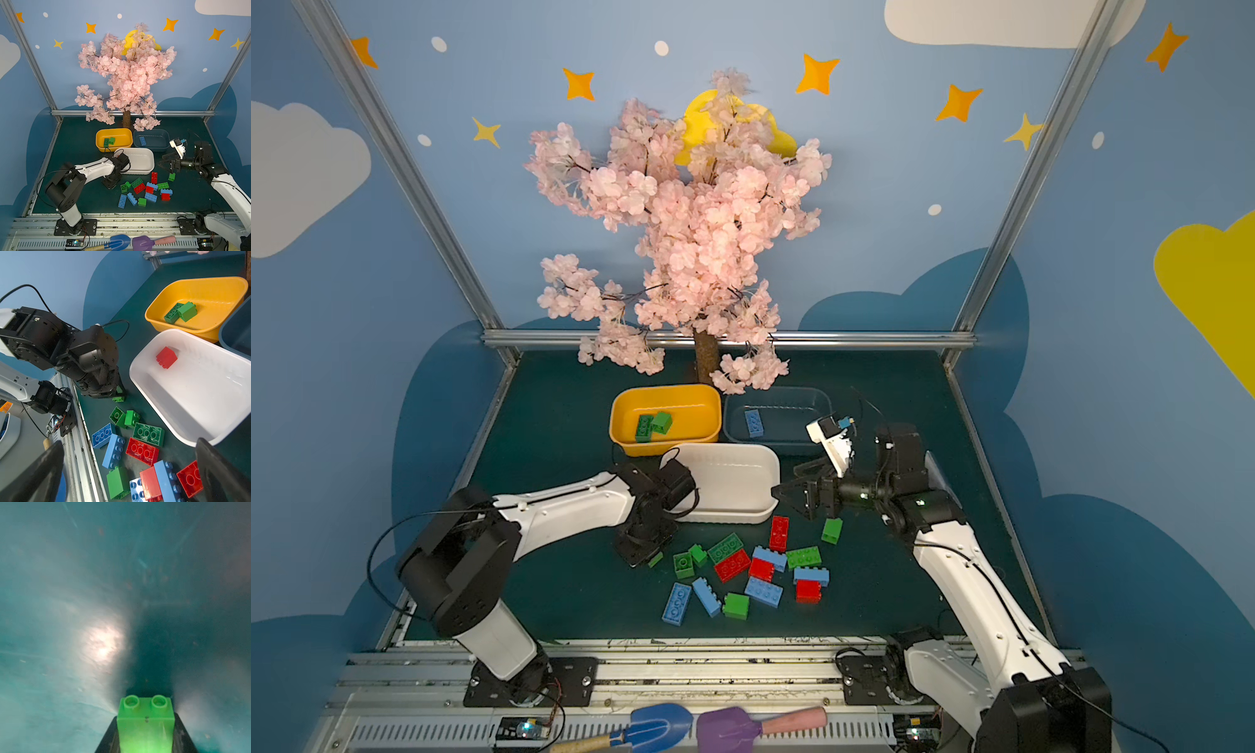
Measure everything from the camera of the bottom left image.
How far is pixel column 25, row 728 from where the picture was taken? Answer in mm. 119
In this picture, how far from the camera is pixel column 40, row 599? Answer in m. 0.085
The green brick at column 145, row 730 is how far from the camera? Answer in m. 0.074
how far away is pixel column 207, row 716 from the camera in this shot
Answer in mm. 86
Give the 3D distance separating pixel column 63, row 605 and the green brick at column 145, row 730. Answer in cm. 7.9
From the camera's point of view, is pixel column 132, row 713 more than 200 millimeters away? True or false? false
